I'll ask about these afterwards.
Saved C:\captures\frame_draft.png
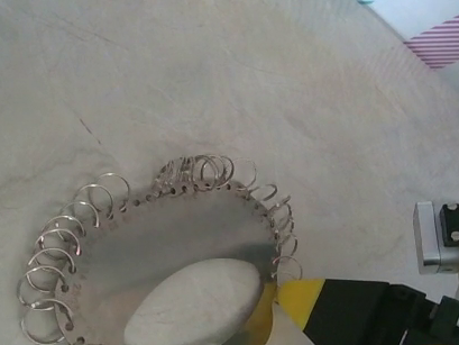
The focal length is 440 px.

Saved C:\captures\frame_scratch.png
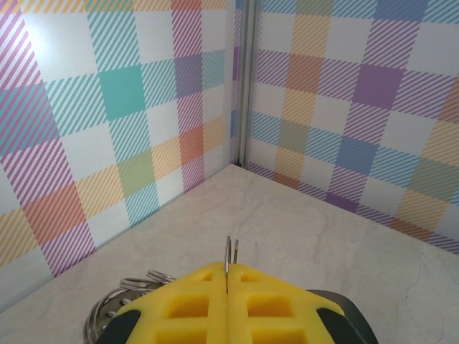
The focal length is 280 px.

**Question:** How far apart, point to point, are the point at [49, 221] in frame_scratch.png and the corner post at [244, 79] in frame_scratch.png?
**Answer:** A string stretched from the point at [49, 221] in frame_scratch.png to the corner post at [244, 79] in frame_scratch.png would measure 23 inches.

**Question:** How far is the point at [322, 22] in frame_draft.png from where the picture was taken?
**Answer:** From where the picture was taken, the point at [322, 22] in frame_draft.png is about 17 inches away.

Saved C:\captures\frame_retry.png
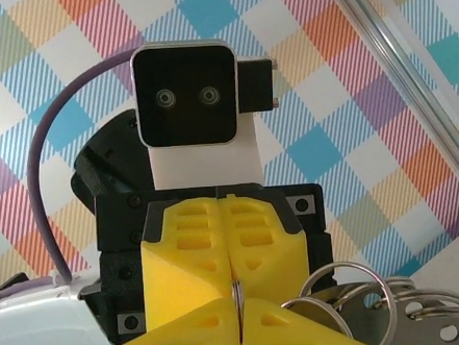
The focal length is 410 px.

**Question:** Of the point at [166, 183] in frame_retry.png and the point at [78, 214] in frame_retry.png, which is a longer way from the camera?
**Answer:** Between the point at [166, 183] in frame_retry.png and the point at [78, 214] in frame_retry.png, the greater distance from the camera belongs to the point at [78, 214] in frame_retry.png.

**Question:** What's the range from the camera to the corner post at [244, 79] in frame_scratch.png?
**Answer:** The photo places the corner post at [244, 79] in frame_scratch.png at a depth of 31 inches.

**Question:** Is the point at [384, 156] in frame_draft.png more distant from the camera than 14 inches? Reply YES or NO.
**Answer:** YES

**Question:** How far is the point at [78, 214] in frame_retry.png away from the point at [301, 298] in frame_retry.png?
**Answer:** Taking depth into account, the point at [78, 214] in frame_retry.png and the point at [301, 298] in frame_retry.png are 29 inches apart.

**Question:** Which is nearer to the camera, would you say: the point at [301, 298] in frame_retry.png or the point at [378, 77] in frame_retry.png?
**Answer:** From the camera's viewpoint, the closer of the point at [301, 298] in frame_retry.png and the point at [378, 77] in frame_retry.png is the point at [301, 298] in frame_retry.png.

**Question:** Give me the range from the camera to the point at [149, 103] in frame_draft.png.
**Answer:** The distance between the lens and the point at [149, 103] in frame_draft.png is 11 inches.

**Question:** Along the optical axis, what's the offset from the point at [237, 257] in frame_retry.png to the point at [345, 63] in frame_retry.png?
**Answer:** Seen from the camera, the point at [345, 63] in frame_retry.png lies further off than the point at [237, 257] in frame_retry.png by about 28 inches.

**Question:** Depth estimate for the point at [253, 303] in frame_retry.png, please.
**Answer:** The point at [253, 303] in frame_retry.png has a depth from the camera of 3 inches.

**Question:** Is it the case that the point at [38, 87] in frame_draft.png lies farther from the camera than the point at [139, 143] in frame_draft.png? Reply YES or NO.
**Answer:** NO

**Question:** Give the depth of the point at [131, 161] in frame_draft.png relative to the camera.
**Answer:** The photo places the point at [131, 161] in frame_draft.png at a depth of 10 inches.

